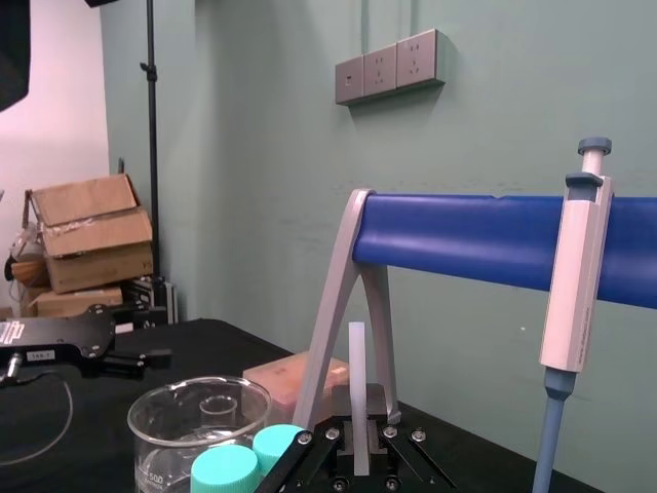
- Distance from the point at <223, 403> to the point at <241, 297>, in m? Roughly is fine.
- 1.1 m.
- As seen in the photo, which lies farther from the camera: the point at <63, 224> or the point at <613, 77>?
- The point at <63, 224>.
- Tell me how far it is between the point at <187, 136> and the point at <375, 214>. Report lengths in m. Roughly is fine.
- 1.4 m.
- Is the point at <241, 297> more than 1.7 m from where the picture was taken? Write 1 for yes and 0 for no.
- 0
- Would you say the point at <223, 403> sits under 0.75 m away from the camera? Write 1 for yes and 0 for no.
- 1
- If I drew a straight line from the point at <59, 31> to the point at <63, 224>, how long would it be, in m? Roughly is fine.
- 1.3 m.
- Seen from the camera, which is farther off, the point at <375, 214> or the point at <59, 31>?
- The point at <59, 31>.
